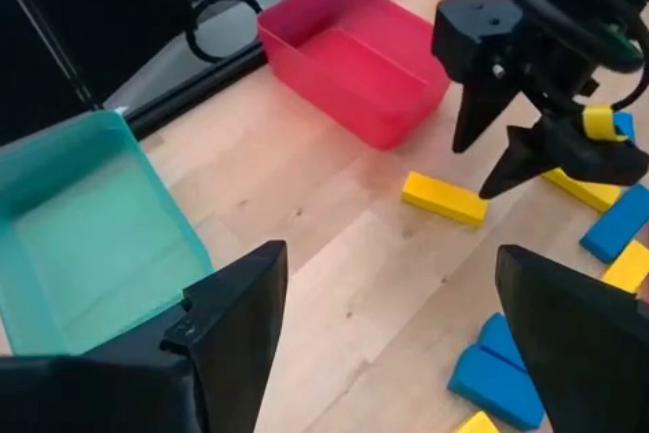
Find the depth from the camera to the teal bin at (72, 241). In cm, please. 37.2 cm
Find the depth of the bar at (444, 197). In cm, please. 39.9 cm
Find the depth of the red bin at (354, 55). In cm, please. 51.2 cm
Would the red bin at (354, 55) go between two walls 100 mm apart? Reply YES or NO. NO
